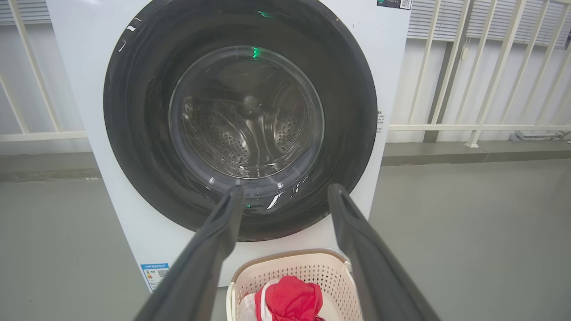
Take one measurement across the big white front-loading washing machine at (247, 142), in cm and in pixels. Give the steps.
Actual span ≈ 59.1 cm
Edge pixels: (90, 142), (384, 142)
Span in the image = 384 − 90 = 294 px
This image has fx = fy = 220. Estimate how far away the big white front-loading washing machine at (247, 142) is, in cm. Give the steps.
Distance = focal length × actual span ÷ span in the image = 220 × 59.1 ÷ 294 = 44.2 cm
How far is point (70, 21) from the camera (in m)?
0.319
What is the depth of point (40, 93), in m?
0.999
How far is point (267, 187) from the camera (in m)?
0.520
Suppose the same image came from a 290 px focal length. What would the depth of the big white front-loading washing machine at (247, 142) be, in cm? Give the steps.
Distance = focal length × actual span ÷ span in the image = 290 × 59.1 ÷ 294 = 58.3 cm
